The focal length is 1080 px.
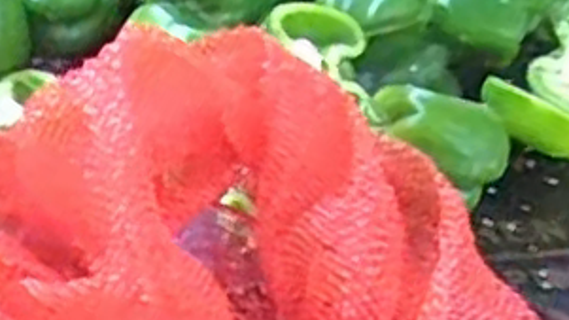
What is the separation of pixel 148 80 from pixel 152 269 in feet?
0.43

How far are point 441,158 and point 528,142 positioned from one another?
0.410ft

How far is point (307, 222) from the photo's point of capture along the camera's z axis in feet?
1.95

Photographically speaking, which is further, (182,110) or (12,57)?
(12,57)

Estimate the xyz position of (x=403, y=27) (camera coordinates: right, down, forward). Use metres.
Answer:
(0.092, -0.102, 0.851)

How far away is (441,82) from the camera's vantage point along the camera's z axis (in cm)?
85.8

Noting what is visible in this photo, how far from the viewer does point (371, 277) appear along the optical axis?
0.56m

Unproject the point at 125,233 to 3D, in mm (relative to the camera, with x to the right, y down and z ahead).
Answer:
(-73, 34, 492)

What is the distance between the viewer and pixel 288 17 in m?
0.82

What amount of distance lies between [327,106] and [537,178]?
245 mm

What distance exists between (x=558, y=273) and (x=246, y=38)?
26.3cm

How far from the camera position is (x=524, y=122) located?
0.78 m

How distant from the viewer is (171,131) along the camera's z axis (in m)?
0.61

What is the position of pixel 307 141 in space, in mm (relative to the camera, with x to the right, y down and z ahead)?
(13, -11, 614)

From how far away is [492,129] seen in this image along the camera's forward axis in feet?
2.36

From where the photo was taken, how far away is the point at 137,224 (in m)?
0.49

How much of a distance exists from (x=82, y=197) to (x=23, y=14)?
28.4 cm

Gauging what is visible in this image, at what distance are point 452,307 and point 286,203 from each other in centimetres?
11.5

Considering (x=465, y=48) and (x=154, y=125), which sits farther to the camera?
(x=465, y=48)

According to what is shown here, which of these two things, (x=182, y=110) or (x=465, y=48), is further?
(x=465, y=48)

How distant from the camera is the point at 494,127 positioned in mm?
720
